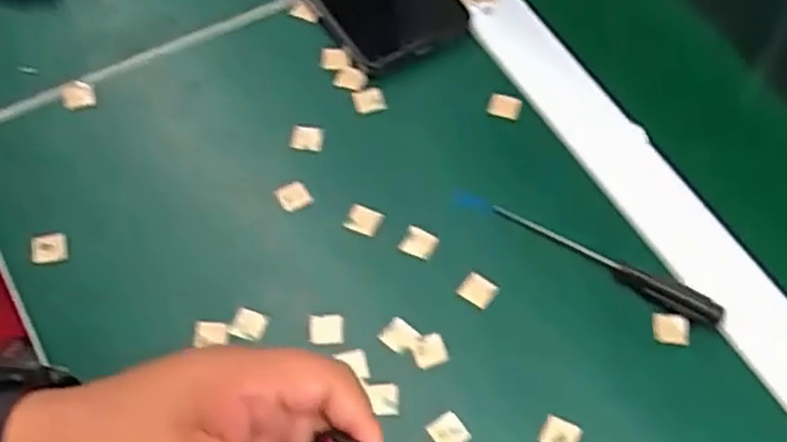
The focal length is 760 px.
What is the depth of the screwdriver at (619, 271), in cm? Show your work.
Edges: (494, 212), (725, 312)
Physical size across the view ≈ 13.2 cm
Size in pixels = sqrt((725 - 494)^2 + (312 - 212)^2) = 252 px
Distance from the camera = focal length * physical size / size in pixels = 760 * 13.2 / 252 = 39.8 cm
